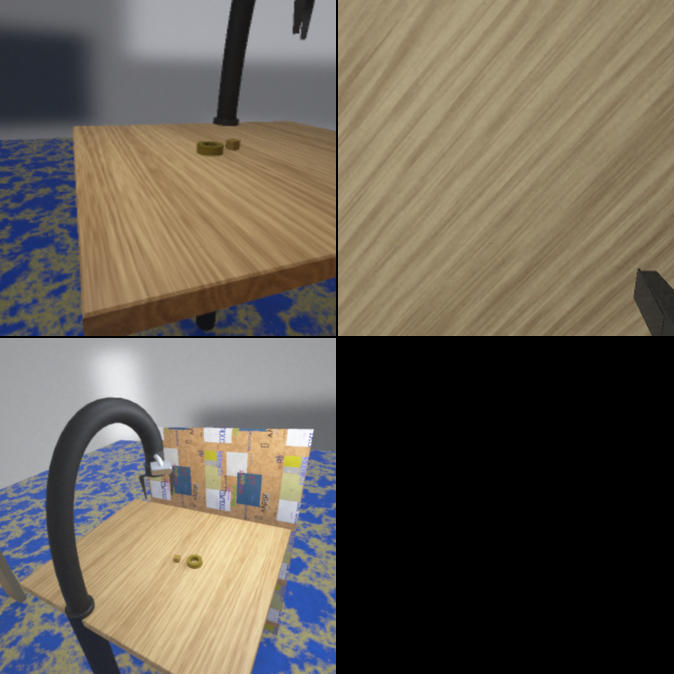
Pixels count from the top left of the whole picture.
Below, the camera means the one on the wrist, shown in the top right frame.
Prompt: How far from the camera would you say the point at (384, 10) is? Answer in inches. Format: JSON
Response: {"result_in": 13.9}

Prompt: Need depth of the point at (354, 197) from the camera. Answer in inches. Format: JSON
Response: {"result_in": 16.2}

Prompt: Are the camera and the point at (603, 168) separated by more than 8 inches? Format: JSON
Response: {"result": true}

Prompt: i need the depth for the point at (373, 75)
Answer in inches. Format: JSON
Response: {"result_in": 14.6}

Prompt: distance from the point at (621, 127) to the point at (354, 197)? Answer in inches. Format: JSON
Response: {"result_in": 7.9}

Prompt: Checking: how far is the point at (621, 127) from my camera right now? Answer in inches. Format: JSON
Response: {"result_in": 16.1}

